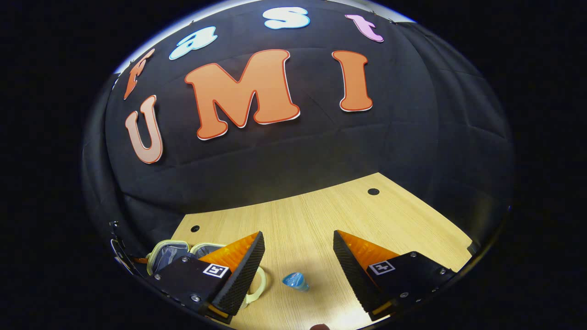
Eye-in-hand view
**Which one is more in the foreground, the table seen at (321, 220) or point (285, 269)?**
point (285, 269)

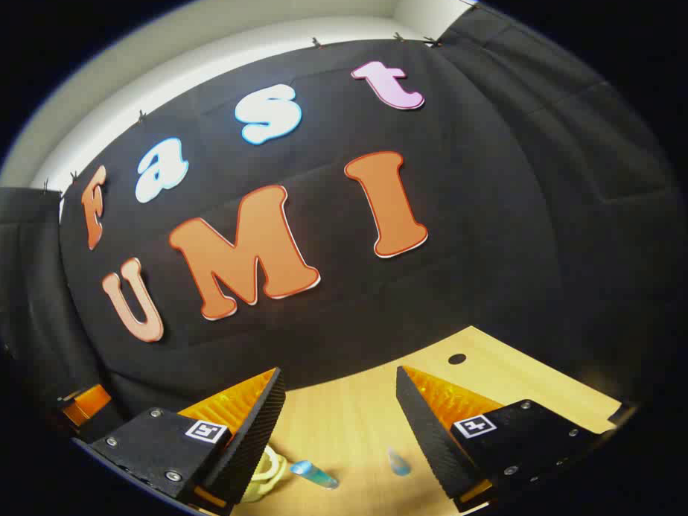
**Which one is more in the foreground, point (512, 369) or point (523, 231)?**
point (512, 369)

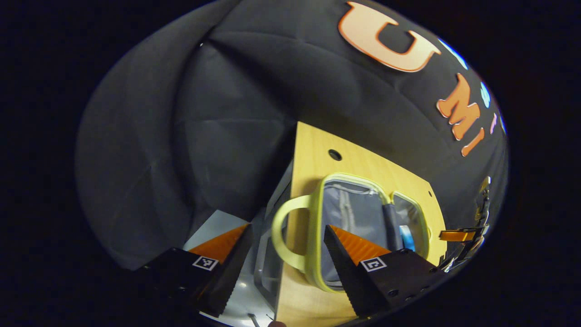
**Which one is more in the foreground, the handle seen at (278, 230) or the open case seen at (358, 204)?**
the handle

